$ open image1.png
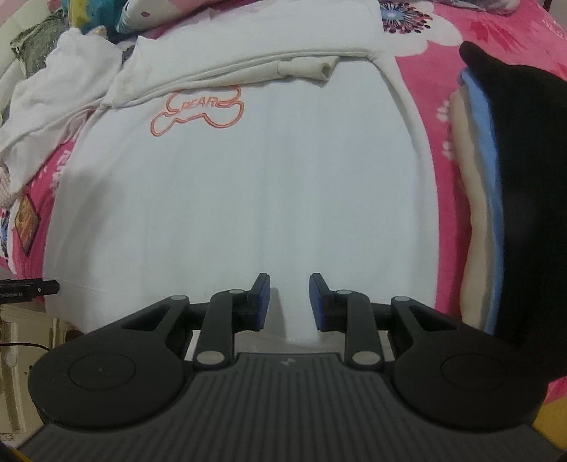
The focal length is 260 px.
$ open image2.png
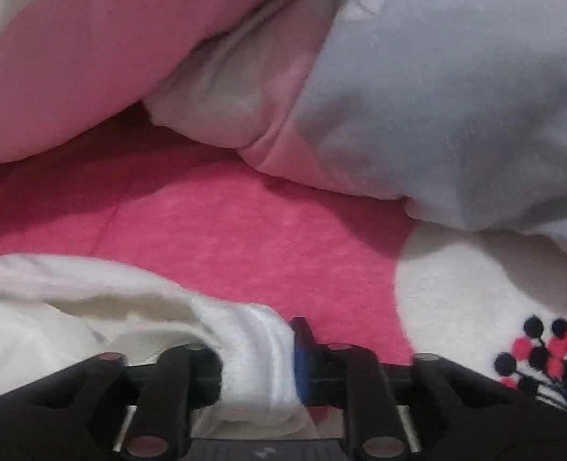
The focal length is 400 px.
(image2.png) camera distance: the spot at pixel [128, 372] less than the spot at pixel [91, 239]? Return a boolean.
true
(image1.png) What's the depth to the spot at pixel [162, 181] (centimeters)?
Its depth is about 24.6 cm.
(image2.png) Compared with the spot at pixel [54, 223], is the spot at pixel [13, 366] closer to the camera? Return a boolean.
true
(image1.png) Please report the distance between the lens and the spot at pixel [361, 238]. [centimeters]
Depth: 18.4 cm.
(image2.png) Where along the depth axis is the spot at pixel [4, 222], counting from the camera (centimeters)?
Somewhere near 19.0 cm.
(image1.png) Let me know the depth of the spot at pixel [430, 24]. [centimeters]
The depth is 26.8 cm.
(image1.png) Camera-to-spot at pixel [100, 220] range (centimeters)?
It's about 25.5 cm away.
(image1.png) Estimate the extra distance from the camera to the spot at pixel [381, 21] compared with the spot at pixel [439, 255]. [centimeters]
That's about 11.5 cm.
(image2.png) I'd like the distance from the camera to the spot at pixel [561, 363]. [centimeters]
The camera is 10.9 cm from the spot at pixel [561, 363].
